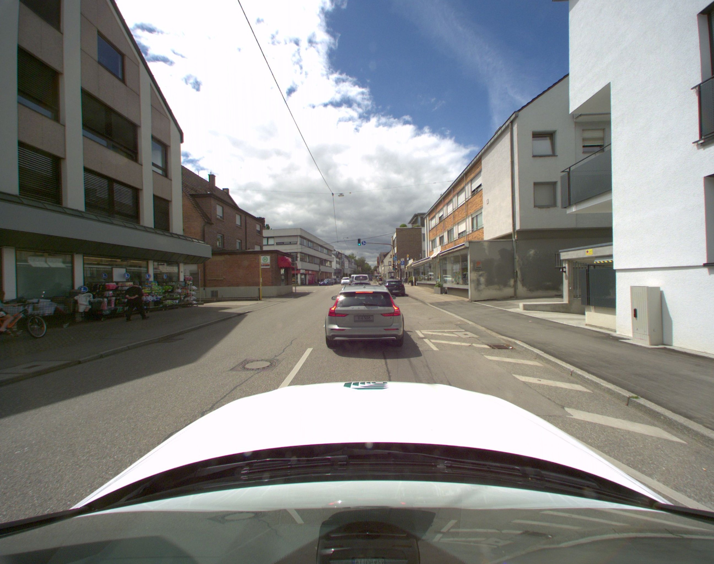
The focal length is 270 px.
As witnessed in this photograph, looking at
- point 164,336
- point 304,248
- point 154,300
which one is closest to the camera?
point 164,336

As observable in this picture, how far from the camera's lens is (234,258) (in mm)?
24632

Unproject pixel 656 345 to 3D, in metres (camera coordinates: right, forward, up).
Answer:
(6.02, 5.46, -1.31)

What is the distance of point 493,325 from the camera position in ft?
28.4

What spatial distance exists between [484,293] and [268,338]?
1230cm

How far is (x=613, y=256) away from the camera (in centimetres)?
655

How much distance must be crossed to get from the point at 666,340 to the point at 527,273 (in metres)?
10.2

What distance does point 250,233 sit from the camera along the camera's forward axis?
3438 centimetres

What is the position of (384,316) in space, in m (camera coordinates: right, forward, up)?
(0.48, 5.73, -0.76)

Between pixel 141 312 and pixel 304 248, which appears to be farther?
pixel 304 248

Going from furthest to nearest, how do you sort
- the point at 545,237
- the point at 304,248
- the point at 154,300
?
the point at 304,248 > the point at 545,237 > the point at 154,300

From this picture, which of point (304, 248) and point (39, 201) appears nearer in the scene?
point (39, 201)

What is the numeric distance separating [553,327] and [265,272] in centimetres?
2222

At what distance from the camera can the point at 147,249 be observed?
1194cm

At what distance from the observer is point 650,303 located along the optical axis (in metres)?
5.58

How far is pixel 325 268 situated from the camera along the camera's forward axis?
256ft

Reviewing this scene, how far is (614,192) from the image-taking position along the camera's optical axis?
6511mm

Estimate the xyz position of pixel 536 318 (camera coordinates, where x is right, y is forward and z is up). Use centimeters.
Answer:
(603, 922, -129)

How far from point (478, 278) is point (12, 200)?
18314 millimetres

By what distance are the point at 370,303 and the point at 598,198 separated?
6.75m

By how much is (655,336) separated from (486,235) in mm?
14050

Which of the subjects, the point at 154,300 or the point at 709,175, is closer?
the point at 709,175

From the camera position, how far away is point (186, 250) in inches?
569
